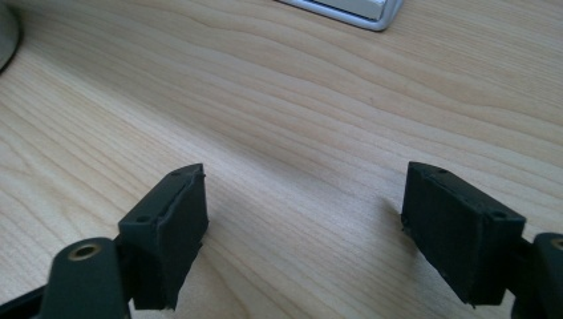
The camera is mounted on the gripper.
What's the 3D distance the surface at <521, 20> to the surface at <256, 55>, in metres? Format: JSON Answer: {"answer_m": 0.151}
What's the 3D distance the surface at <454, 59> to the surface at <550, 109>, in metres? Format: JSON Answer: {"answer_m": 0.048}
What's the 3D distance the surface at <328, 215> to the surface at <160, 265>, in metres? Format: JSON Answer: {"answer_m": 0.064}
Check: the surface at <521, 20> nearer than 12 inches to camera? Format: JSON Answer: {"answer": true}
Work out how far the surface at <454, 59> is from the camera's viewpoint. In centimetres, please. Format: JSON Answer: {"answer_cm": 14.7}
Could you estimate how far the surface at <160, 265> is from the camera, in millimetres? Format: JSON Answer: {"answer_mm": 61}
